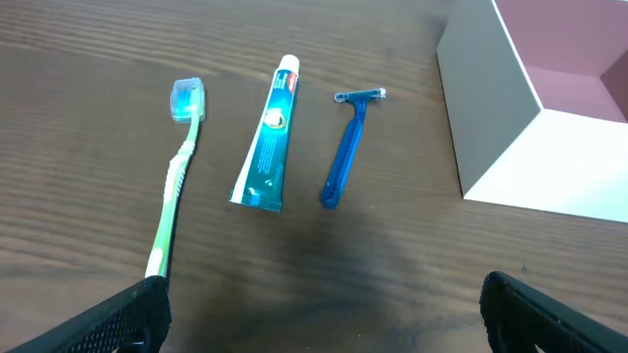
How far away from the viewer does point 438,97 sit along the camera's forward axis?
1.012ft

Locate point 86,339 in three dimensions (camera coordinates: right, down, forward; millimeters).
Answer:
(-47, 34, 68)

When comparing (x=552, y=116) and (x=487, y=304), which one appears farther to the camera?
(x=552, y=116)

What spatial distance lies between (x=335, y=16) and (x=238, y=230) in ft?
0.903

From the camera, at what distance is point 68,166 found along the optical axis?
0.741ft

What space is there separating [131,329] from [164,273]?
0.390 ft

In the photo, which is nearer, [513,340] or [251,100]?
[513,340]

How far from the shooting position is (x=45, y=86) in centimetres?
26.4

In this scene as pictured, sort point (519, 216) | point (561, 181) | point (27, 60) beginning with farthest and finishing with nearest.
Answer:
1. point (27, 60)
2. point (519, 216)
3. point (561, 181)

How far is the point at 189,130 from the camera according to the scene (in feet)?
0.812

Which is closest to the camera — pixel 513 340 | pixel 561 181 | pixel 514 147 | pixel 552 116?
pixel 513 340

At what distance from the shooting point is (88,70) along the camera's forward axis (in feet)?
0.918

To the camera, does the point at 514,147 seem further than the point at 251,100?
No

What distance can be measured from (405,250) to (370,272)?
30mm

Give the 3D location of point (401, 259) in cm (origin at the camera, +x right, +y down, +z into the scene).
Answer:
(5.7, 5.4, 21.4)

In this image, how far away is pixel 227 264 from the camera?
7.88 inches

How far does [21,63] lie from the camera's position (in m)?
0.276

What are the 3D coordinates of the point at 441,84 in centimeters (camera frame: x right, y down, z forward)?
(12.5, -9.1, 32.1)

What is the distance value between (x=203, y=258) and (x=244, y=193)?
0.156ft

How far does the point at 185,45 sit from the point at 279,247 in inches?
8.74

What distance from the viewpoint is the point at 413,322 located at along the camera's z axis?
0.192 m

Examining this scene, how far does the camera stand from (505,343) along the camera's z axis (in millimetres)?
79

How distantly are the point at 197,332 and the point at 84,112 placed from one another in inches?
7.52
